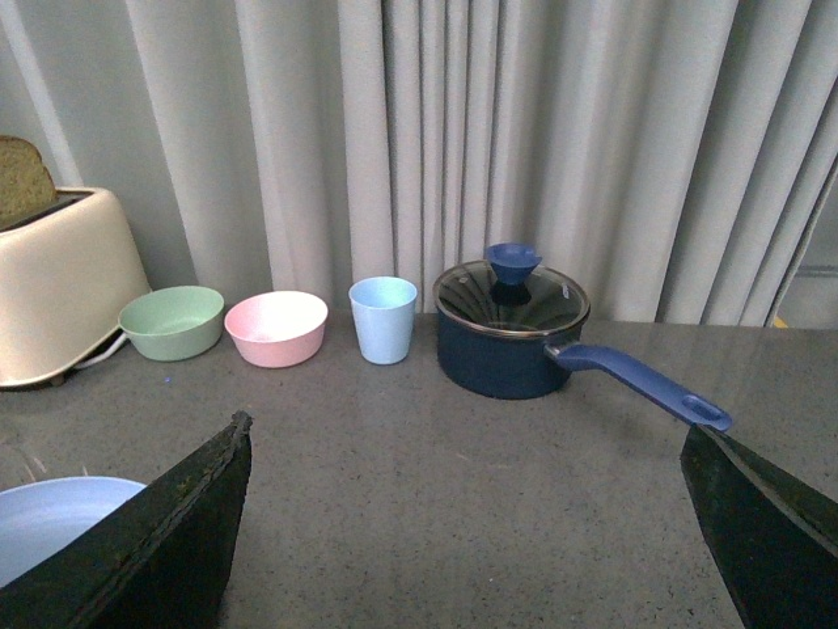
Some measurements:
**Question:** Looking through the gripper camera, what's the vertical distance between the gripper's aim line and the blue plate @ <53, 518> (inches)? Round it.
**Answer:** down 10

**Question:** Given the gripper's current pointing direction, how far ahead of the fingertips is the blue plate @ <53, 518> (inches)? Round it.
**Answer:** 7

**Question:** Do I correct left or right to get aligned with the blue plate @ <53, 518>?
**Answer:** left

**Question:** What is the distance that the fingertips are from the long handle @ <642, 384> (inches)? Round it.
**Answer:** 15

